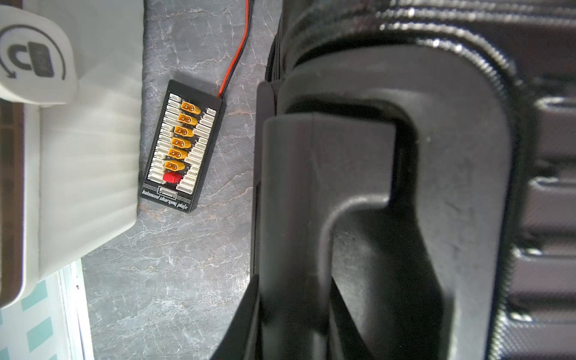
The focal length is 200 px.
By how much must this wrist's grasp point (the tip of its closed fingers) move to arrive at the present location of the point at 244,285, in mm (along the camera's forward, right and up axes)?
(194, -65, -97)

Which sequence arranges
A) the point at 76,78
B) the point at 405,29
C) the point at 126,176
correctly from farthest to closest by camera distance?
1. the point at 126,176
2. the point at 76,78
3. the point at 405,29

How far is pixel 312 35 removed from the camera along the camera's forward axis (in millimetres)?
65

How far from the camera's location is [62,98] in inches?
5.49

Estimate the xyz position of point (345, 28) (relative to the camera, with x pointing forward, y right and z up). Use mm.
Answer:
(60, 17, 41)

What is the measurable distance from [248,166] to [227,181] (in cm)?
3.4

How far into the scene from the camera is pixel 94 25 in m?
0.17

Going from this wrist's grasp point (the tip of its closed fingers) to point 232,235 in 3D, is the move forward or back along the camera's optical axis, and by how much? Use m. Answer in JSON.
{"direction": "forward", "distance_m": 0.186}

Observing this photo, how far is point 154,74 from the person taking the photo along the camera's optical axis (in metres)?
0.25

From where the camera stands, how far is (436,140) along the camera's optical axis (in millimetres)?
61

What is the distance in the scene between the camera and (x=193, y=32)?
25.0 centimetres

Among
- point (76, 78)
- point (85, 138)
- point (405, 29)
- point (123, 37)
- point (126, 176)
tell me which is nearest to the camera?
point (405, 29)

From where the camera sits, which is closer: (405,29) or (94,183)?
(405,29)

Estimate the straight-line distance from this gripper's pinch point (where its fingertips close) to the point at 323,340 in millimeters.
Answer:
30

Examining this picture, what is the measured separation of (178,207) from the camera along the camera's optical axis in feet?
0.84

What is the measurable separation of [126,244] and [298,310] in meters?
0.31

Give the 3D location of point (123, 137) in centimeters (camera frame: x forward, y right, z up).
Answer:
(22.0, -18.2, 3.9)

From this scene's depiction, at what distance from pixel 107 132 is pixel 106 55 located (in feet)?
0.22

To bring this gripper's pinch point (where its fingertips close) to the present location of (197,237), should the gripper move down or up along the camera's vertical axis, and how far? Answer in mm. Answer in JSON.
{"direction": "down", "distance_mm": 29}

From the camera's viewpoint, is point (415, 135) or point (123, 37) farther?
point (123, 37)

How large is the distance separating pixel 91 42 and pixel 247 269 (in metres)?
0.28

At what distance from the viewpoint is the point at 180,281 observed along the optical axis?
285 mm

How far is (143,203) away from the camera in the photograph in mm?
271

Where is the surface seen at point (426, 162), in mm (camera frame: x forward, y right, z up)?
(63, 43, 4)

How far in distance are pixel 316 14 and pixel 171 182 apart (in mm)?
252

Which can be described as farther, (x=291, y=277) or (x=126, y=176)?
(x=126, y=176)

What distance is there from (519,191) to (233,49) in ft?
0.93
